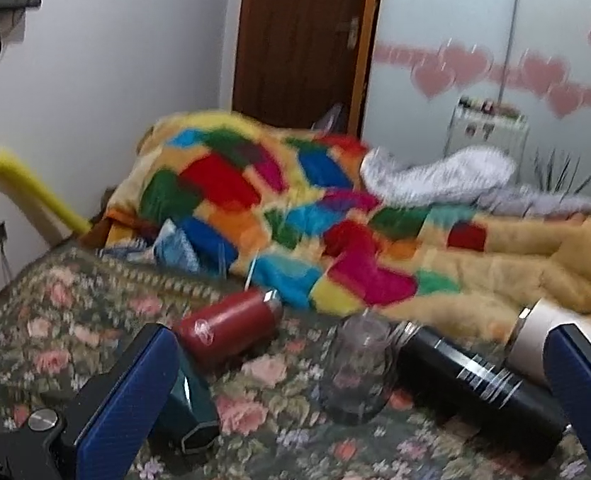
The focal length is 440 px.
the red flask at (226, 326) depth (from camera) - 0.449 meters
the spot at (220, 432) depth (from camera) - 0.385 meters
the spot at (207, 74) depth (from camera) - 2.676 meters
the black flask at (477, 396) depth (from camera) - 0.362 meters
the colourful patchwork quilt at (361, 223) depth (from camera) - 0.875 meters
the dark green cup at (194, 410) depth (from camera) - 0.346 meters
